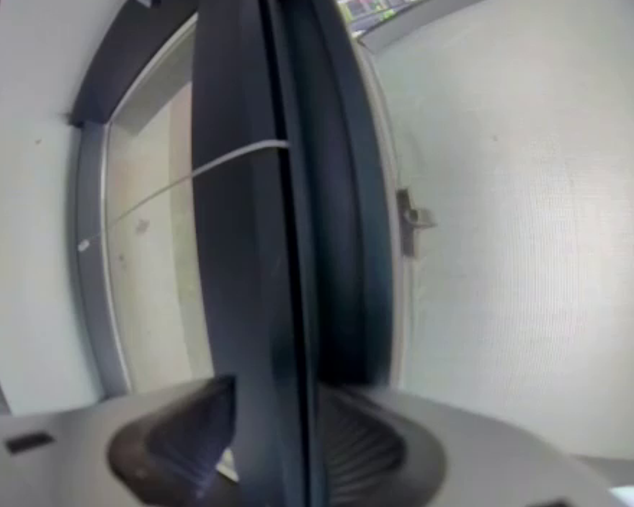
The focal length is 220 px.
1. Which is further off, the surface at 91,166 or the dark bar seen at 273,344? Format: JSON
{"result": "surface at 91,166"}
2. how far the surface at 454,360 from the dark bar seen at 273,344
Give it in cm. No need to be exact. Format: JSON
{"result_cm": 37}
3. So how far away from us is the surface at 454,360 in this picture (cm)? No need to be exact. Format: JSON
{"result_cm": 33}
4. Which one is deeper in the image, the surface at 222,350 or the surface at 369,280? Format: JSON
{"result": "surface at 222,350"}
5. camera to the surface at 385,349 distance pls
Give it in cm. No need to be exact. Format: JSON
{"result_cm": 10}
